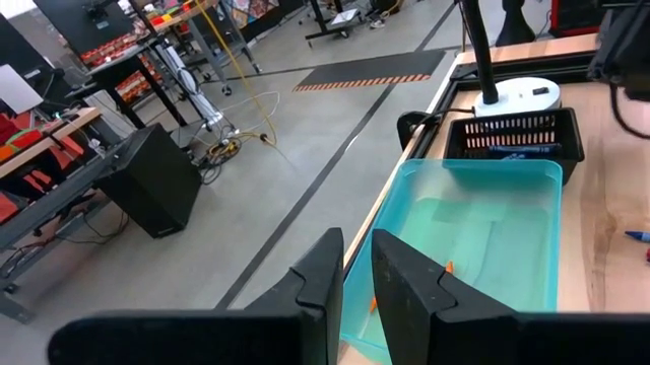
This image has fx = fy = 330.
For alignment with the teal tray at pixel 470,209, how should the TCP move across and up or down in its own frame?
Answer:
right: 17.7 cm; down: 12.2 cm
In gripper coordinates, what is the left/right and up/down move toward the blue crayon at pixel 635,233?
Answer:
right: 30.3 cm; down: 10.4 cm
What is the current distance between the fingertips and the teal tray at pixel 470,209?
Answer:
around 37.0 cm
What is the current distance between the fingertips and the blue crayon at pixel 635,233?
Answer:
around 37.7 cm
